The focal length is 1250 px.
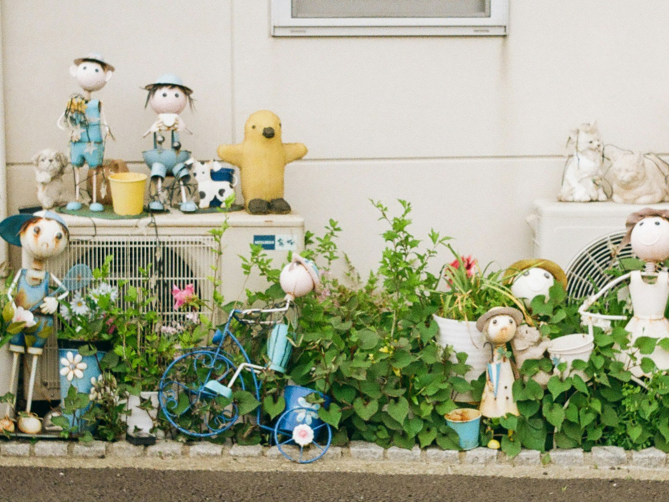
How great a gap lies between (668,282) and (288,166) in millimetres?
1801

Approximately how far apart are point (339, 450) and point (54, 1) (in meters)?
2.37

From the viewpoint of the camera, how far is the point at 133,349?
15.8 ft

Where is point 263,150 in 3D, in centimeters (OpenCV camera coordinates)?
(-29, -42, 523)

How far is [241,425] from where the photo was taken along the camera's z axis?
483cm

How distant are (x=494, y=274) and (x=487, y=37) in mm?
1182

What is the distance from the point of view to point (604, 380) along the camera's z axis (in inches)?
184

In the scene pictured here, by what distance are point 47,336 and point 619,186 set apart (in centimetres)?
253

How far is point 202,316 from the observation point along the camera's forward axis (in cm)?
499

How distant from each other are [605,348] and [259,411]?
1327 mm

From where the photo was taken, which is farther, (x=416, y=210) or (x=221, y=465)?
(x=416, y=210)

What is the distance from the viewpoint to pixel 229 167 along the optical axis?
527cm

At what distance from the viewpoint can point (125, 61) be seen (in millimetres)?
5603

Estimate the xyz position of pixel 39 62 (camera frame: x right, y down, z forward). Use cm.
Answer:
(-130, -83, 556)

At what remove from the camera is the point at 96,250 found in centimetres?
506

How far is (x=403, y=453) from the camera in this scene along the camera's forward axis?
184 inches

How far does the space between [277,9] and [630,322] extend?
6.79ft

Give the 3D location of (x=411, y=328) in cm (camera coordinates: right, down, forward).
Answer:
(30, 30, 490)

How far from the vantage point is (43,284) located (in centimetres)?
484

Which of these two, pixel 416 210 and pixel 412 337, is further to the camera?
pixel 416 210
